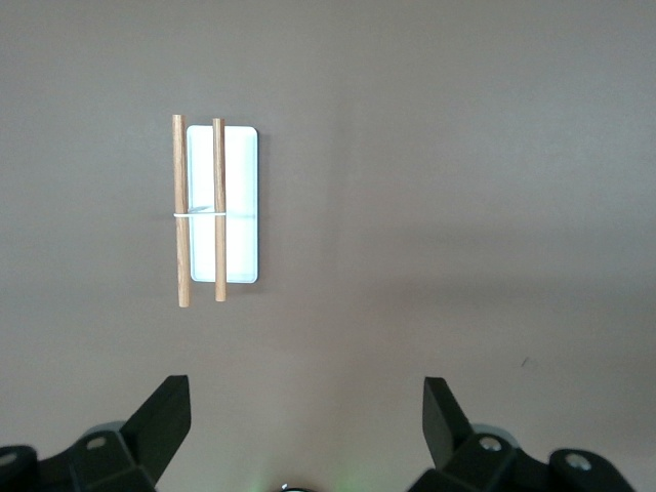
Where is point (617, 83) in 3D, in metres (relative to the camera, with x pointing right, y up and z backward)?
(0.429, 0.250, -0.590)

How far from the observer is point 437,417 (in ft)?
0.420

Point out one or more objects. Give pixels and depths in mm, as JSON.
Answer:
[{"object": "table", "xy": [306, 400], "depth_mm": 676}]

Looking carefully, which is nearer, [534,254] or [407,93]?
[407,93]

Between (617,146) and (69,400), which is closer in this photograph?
(617,146)

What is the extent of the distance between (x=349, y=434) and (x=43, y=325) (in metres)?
0.547

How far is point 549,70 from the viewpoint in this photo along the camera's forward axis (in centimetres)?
58.7

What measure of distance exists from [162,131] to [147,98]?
0.052 meters

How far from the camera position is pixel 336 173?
614 millimetres

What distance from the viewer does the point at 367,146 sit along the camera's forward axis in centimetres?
60.7

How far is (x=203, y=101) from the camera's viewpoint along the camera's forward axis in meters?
0.598

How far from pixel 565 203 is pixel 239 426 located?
65.3 cm

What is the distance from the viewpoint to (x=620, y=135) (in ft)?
1.975

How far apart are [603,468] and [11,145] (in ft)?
2.593

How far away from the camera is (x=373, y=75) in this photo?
1.936ft

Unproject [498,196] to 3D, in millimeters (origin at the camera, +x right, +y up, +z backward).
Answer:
(262, 85, -618)

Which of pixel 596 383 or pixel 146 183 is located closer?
pixel 146 183

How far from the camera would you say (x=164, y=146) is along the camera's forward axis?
1.997 feet
